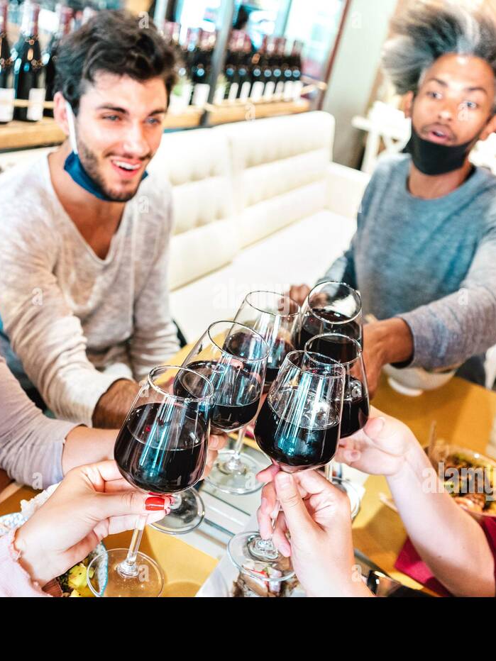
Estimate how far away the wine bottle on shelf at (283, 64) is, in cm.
367.4
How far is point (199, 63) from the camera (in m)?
2.869
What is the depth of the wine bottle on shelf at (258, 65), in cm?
343.2
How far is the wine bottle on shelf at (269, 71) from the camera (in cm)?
353.0
